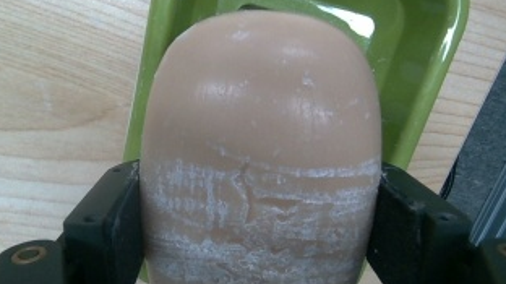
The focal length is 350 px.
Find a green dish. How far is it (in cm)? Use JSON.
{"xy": [403, 17], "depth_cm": 12.4}
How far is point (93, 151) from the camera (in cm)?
15.0
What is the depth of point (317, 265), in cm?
7.5
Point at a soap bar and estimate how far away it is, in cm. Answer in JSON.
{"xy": [258, 169], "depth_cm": 6.8}
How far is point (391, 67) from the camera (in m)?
0.13
